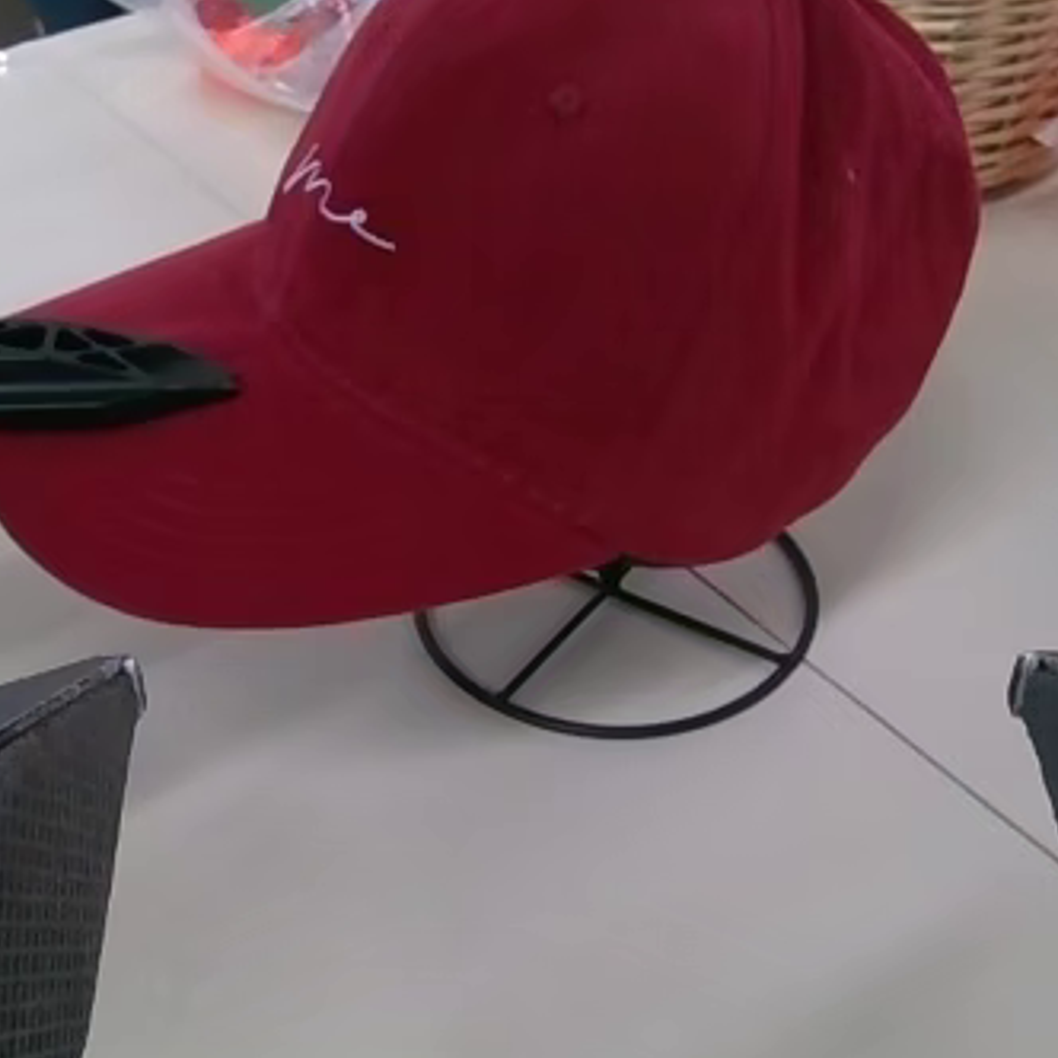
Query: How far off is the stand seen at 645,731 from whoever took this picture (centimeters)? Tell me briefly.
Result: The distance from the camera to the stand seen at 645,731 is 34.9 cm.
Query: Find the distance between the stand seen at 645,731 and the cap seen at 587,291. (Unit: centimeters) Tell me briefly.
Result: Going straight from the stand seen at 645,731 to the cap seen at 587,291 covers 12.7 cm.
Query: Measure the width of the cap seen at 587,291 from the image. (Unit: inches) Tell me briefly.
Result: The span of the cap seen at 587,291 from edge to edge is 5.6 in.
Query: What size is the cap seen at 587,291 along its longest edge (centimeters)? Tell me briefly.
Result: The actual length of the cap seen at 587,291 is close to 21.7 cm.
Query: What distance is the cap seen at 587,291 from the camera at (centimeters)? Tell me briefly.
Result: The range from the camera to the cap seen at 587,291 is 28.1 cm.
